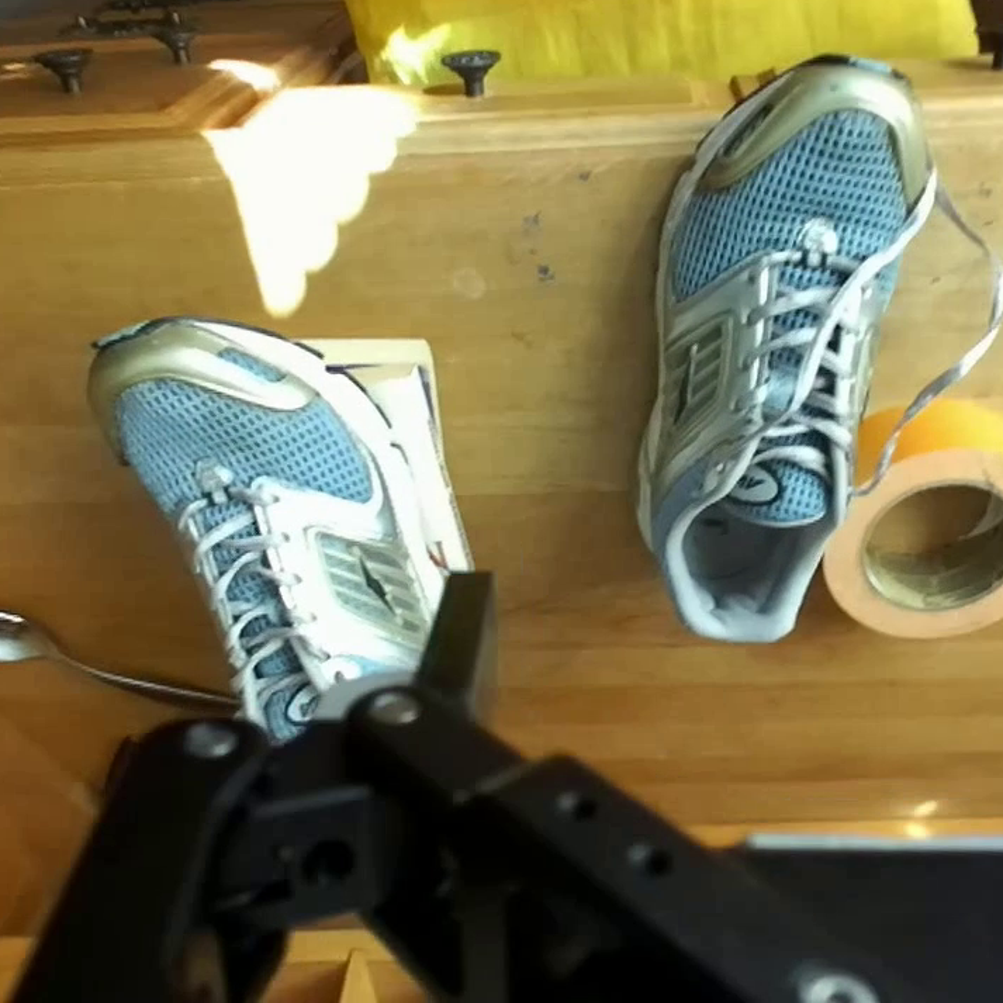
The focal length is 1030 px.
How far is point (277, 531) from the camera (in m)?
0.43
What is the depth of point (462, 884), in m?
0.10
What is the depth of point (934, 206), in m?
0.46
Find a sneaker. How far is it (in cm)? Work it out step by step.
Location: (249, 431)
Edge pixels: (184, 544), (393, 442)
Span in pixels = √((393 − 184)² + (544 − 442)²) = 233 px
Real span ≈ 9.8 cm
Depth = focal length × real span ÷ span in pixels = 1030 × 9.8 ÷ 233 = 43.3 cm
